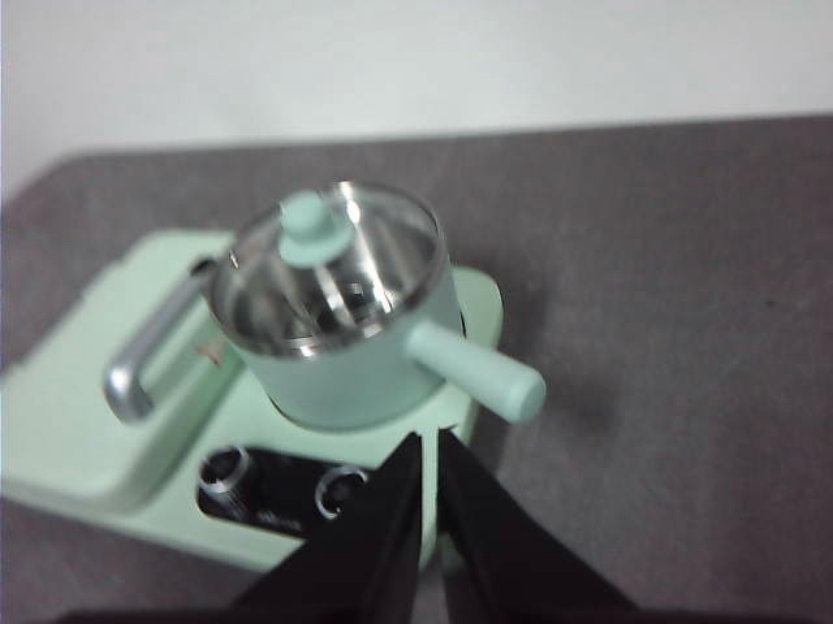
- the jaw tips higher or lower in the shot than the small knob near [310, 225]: lower
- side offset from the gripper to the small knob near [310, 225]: 2.8 inches left
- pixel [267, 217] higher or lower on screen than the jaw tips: higher
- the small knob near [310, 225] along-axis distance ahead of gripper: 9.5 inches
